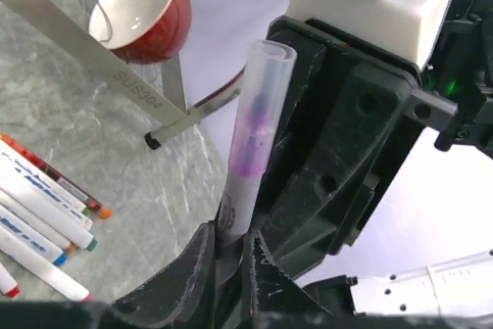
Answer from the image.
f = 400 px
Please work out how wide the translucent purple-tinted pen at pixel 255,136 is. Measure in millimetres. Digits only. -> 12
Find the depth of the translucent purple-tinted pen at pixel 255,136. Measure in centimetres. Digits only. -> 11.7
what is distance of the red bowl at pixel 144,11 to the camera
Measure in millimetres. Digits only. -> 445
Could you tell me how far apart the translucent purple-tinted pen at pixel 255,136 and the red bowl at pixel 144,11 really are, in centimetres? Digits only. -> 39.4
